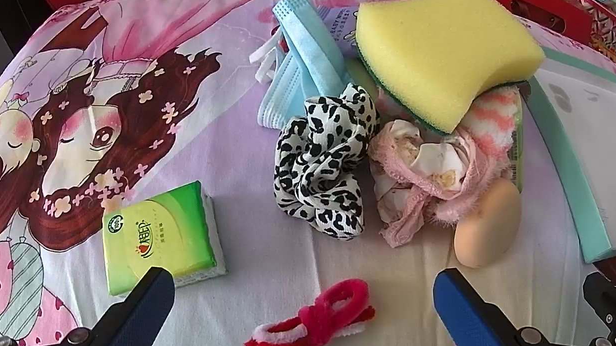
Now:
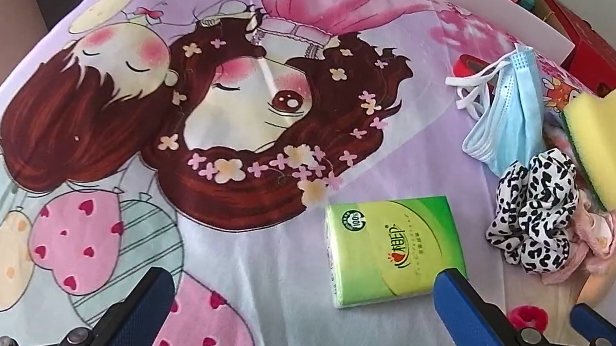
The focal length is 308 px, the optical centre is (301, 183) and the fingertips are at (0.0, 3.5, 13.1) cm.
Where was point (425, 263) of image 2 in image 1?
[166, 251]
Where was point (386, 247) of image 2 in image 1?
[135, 241]
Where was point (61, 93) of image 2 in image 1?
out of view
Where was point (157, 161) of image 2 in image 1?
[28, 211]
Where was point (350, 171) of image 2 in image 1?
[142, 180]
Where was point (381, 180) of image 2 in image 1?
[163, 181]
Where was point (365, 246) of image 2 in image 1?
[120, 243]
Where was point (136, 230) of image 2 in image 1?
[20, 264]
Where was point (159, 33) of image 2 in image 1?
[26, 111]
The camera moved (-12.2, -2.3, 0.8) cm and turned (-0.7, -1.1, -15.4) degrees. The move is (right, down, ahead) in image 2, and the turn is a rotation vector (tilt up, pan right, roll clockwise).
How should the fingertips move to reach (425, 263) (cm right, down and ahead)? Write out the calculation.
Same point in image 1: (166, 251)
Lens distortion: too large to triangulate
Estimated depth ≈ 12.7 cm
Right of the camera ≈ 5.5 cm
Down from the camera ≈ 3.6 cm
From the fingertips = (right, down, depth) - fingertips = (5.5, 3.6, 12.7) - (0.0, 3.5, 13.1) = (5.5, 0.1, -0.4) cm
Is that point where the fingertips would close? no
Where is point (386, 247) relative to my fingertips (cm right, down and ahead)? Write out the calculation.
Same point in image 1: (135, 241)
Lens distortion: too large to triangulate
Estimated depth ≈ 13.0 cm
Right of the camera = (x - centre x) × depth / focal length = (386 - 301) × 13.0 / 308 = 3.6 cm
Down from the camera = (y - centre y) × depth / focal length = (247 - 183) × 13.0 / 308 = 2.7 cm
From the fingertips = (right, down, depth) - fingertips = (3.6, 2.7, 13.0) - (0.0, 3.5, 13.1) = (3.6, -0.8, -0.1) cm
Is that point where the fingertips would close? maybe
